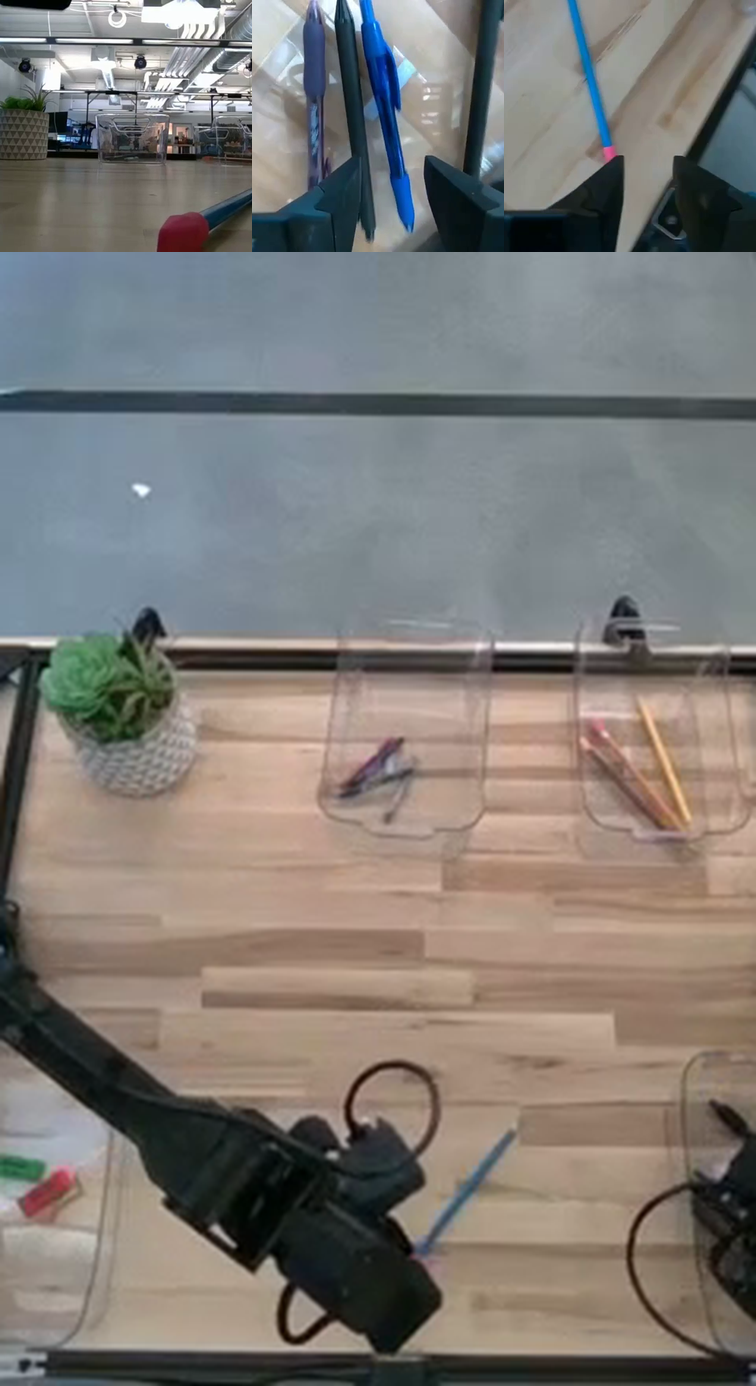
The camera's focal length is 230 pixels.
Operator: How far is the blue pen at (x=383, y=91) from me, looking through this camera?
(A) 22.3 centimetres (B) 12.4 centimetres
Robot: (B) 12.4 centimetres
Operator: In this picture, how far from the camera is the purple pen at (x=313, y=91)?
(A) 5.6 centimetres (B) 57.8 centimetres (C) 12.2 centimetres (D) 26.5 centimetres
Robot: (C) 12.2 centimetres
Operator: Calculate the distance from the purple pen at (x=313, y=91) to the blue pen at (x=383, y=91).
(A) 1.9 centimetres (B) 3.8 centimetres
Robot: (B) 3.8 centimetres
Operator: Which is closest to the camera between the spot at pixel (x=260, y=181) and the black pen at (x=351, y=105)?
(A) the black pen at (x=351, y=105) (B) the spot at pixel (x=260, y=181)
Robot: (A) the black pen at (x=351, y=105)
Operator: How far does the spot at pixel (x=264, y=187) sit from the spot at pixel (x=458, y=55)?
(A) 14.5 centimetres (B) 8.3 centimetres
Robot: (A) 14.5 centimetres
Operator: Depth estimate for the spot at pixel (x=443, y=168), please.
(A) 2.4 centimetres (B) 1.2 centimetres (C) 9.0 centimetres (D) 4.6 centimetres
Robot: (C) 9.0 centimetres
Operator: please estimate depth for the spot at pixel (x=370, y=234)
(A) 44.4 centimetres (B) 15.3 centimetres (C) 31.1 centimetres (D) 21.8 centimetres
Robot: (B) 15.3 centimetres
Operator: Need depth of the spot at pixel (x=320, y=30) from the camera.
(A) 7.2 centimetres (B) 11.5 centimetres (C) 2.9 centimetres (D) 4.5 centimetres
Robot: (B) 11.5 centimetres
